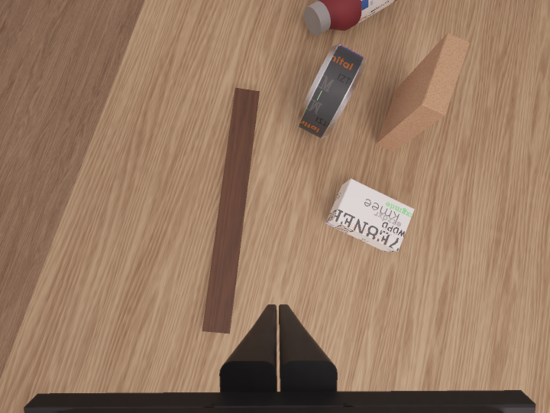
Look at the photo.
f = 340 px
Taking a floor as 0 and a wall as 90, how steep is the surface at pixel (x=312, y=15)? 89 degrees
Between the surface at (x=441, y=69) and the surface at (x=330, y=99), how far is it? 9.6 centimeters
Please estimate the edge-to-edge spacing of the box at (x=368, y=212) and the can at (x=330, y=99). 4.8 centimeters
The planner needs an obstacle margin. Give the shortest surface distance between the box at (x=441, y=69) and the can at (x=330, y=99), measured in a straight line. 5.2 centimeters
